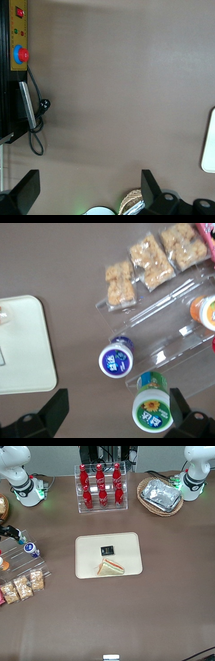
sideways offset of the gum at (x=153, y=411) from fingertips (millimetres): right: 37
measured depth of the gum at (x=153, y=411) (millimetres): 220
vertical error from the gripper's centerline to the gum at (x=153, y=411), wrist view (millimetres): down: 58
